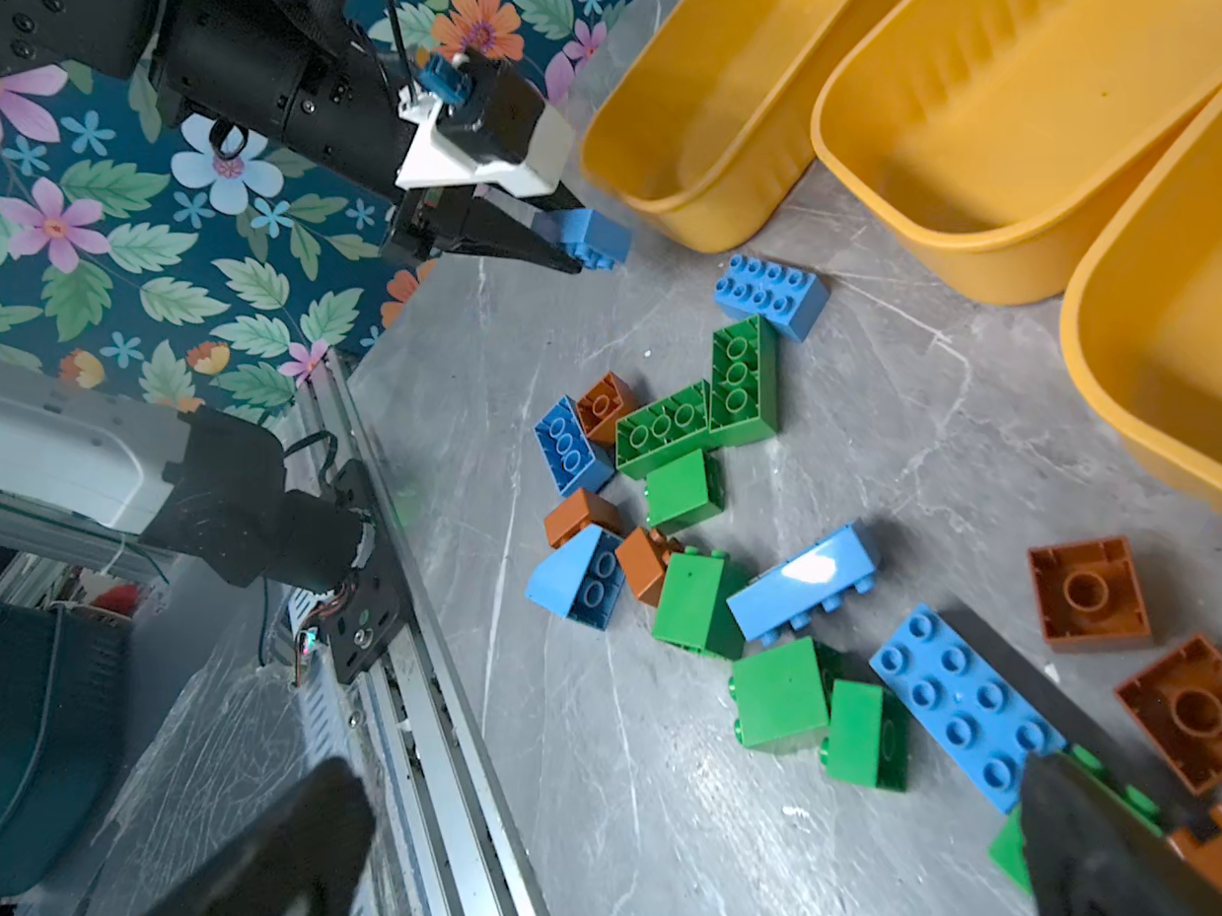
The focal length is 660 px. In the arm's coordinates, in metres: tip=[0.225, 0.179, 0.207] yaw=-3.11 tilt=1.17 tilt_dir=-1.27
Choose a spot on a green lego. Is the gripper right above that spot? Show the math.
Green lego: at (745, 395)
Where the gripper would land: (988, 859)
Gap right in the picture ≈ -0.065 m
Gap up in the picture ≈ 0.199 m
Picture right, in the arm's axes = (cos(yaw), sin(yaw)) = (cos(-3.11), sin(-3.11)) = (-1.000, -0.032)
Picture up, in the arm's axes = (-sin(yaw), cos(yaw)) = (0.032, -1.000)
Move = gap right × picture right + gap up × picture up = -0.065 × (-1.000, -0.032) + 0.199 × (0.032, -1.000) = (0.071, -0.197) m
Target = tip + move = (0.225, 0.179) + (0.071, -0.197) = (0.296, -0.018) m
Distance to move = √(0.071² + (-0.197)²) = 0.209 m
Lined up (within 0.02 m)? 0.209 ≥ 0.02, so no
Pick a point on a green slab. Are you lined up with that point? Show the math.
Green slab: at (698, 585)
Where the gripper would land: (988, 859)
Gap right in the picture ≈ -0.093 m
Gap up in the picture ≈ 0.104 m
Picture right, in the arm's axes = (cos(yaw), sin(yaw)) = (cos(-3.11), sin(-3.11)) = (-1.000, -0.032)
Picture up, in the arm's axes = (-sin(yaw), cos(yaw)) = (0.032, -1.000)
Move = gap right × picture right + gap up × picture up = -0.093 × (-1.000, -0.032) + 0.104 × (0.032, -1.000) = (0.096, -0.101) m
Target = tip + move = (0.225, 0.179) + (0.096, -0.101) = (0.321, 0.078) m
Distance to move = √(0.096² + (-0.101)²) = 0.139 m
Lined up (within 0.02 m)? 0.139 ≥ 0.02, so no
